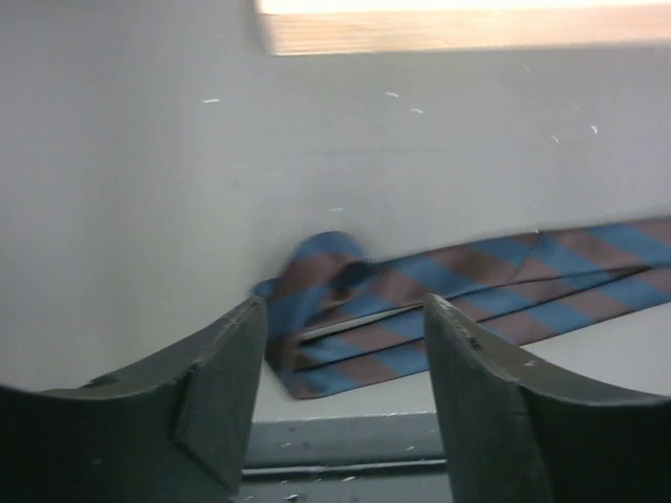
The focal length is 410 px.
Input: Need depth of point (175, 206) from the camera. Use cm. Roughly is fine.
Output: 29 centimeters
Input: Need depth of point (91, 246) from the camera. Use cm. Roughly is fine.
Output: 28 centimeters
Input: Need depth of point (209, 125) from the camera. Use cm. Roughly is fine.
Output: 29 centimeters
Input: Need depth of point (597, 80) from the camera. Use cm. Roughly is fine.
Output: 30 centimeters
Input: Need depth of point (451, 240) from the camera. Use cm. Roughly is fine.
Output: 29 centimeters
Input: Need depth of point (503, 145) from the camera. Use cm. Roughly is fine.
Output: 29 centimeters
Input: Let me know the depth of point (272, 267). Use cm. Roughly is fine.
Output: 28 centimeters
